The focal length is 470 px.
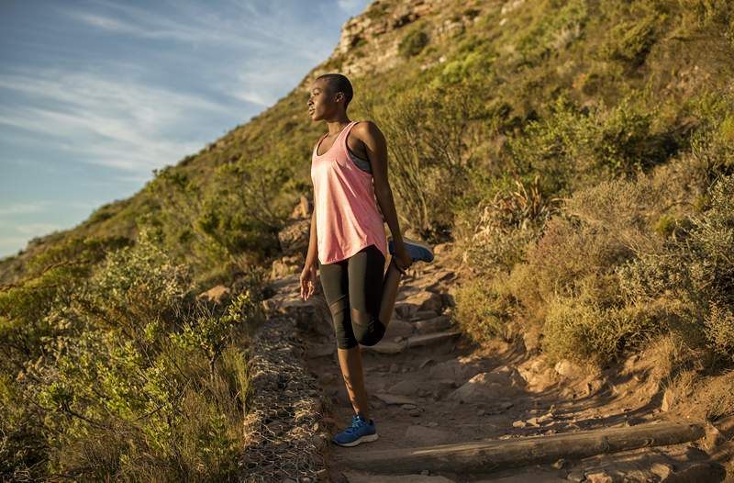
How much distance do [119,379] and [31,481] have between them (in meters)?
0.85

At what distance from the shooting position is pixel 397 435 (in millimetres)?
3553

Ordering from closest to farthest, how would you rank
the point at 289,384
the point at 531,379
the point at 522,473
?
the point at 522,473
the point at 289,384
the point at 531,379

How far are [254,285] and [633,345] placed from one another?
5036 millimetres

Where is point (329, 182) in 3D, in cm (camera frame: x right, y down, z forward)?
(-23, -37, 292)

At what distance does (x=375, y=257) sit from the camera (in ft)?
9.40

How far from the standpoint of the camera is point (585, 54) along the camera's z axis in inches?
462

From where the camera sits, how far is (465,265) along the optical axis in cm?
682

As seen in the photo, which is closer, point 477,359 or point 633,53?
point 477,359

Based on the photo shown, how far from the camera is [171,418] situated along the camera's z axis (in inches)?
117

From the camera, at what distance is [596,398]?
12.7 ft

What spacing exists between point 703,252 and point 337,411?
3366 millimetres

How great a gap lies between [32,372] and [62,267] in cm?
342

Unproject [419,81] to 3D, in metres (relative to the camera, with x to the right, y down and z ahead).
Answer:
(2.22, -6.74, 19.88)

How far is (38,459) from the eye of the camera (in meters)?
3.77

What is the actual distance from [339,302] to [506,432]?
172 cm

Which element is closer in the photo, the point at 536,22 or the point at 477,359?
the point at 477,359

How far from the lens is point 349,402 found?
4.35 m

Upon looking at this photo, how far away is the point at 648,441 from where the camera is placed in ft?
9.61

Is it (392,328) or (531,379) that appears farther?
(392,328)

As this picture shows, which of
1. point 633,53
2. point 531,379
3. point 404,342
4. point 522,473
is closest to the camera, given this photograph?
point 522,473

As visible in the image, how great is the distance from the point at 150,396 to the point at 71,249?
8.99 m

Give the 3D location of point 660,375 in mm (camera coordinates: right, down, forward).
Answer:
(2251, 1025, 3625)
